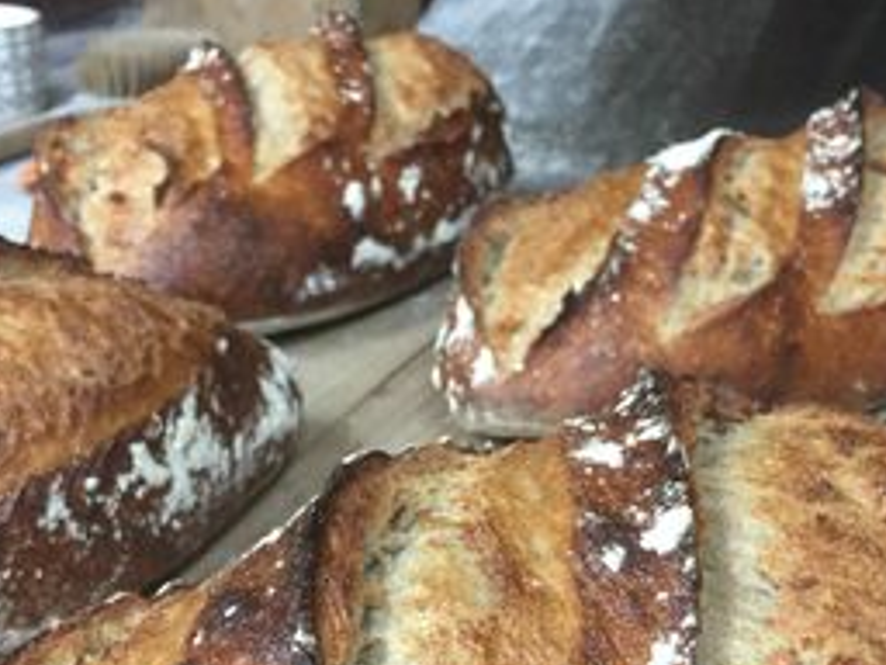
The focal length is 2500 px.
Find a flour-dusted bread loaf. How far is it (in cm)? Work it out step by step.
Pixel: (282, 174)
Edge pixels: (32, 213), (503, 140)
Apparent size = sqrt((503 - 32)**2 + (213 - 140)**2) = 477 px
Real size ~ 24.4 cm
Distance from the camera = focal length * real size / apparent size = 2500 * 24.4 / 477 = 127.9 cm
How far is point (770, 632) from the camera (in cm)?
92.2
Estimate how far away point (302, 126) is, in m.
1.283
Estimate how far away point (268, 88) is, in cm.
130.9
